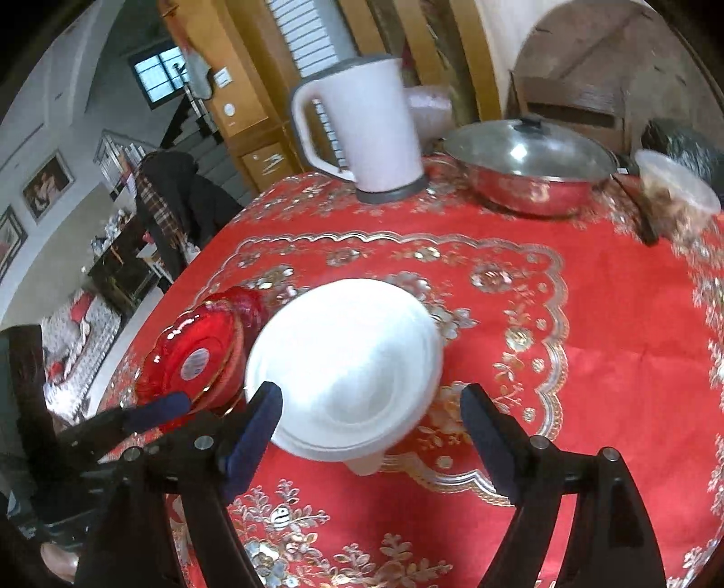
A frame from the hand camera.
Camera distance of the point at (195, 195) (millimeters)?
Answer: 687
How far back from the lens is the point at (565, 331) (millimeters)?
Answer: 200
Looking at this photo, what's the depth of the point at (354, 328) (millimeters)?
Answer: 231
Along the viewing direction, how far away is the point at (582, 266) (millimeters)?
Answer: 232
Check whether the distance from the camera to the point at (131, 271) is below 1100 mm.
Answer: Nope.
For this image, determine the depth of the point at (534, 371). In millimeters, please.
Answer: 191
